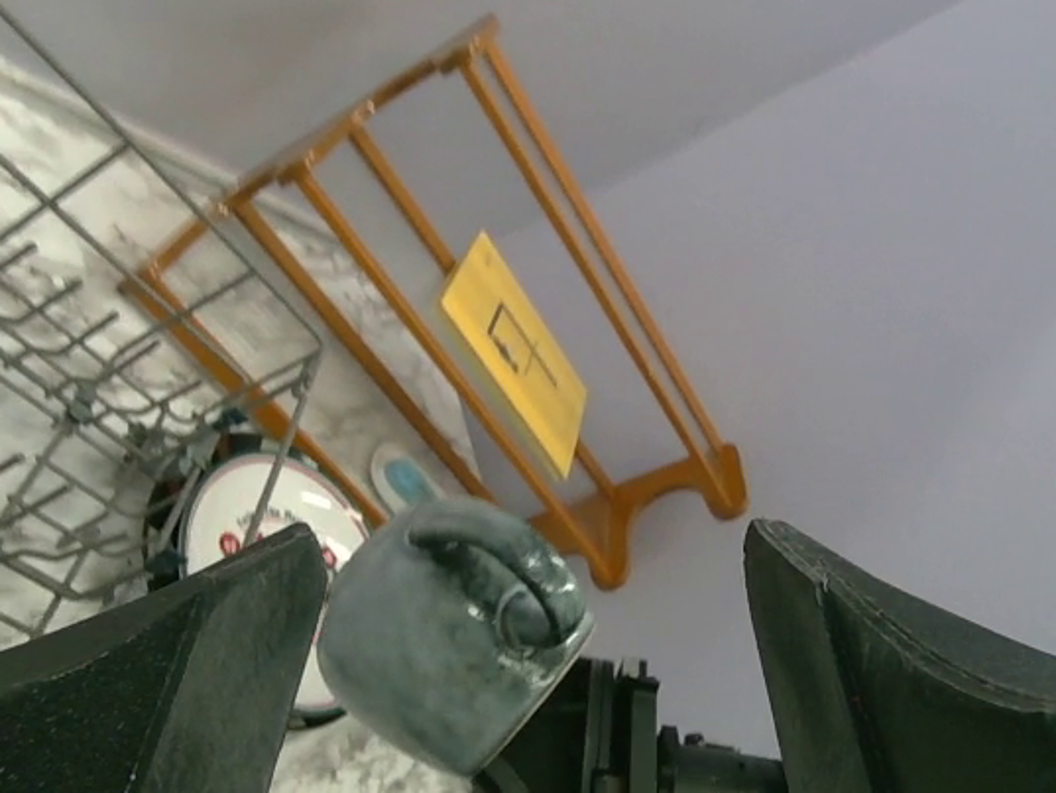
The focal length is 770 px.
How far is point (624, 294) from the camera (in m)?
0.717
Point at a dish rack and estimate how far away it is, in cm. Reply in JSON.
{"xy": [71, 469], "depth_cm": 47.8}
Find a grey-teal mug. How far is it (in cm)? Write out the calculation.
Pixel: (459, 618)
Opposite edges: (361, 549), (537, 705)
Size in the image = √((537 - 361)² + (705 - 549)²) = 235 px
Actual size ≈ 8.5 cm
Depth = focal length × actual size / size in the image = 770 × 8.5 / 235 = 27.9 cm
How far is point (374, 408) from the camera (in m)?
0.799
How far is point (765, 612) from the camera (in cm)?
13.5
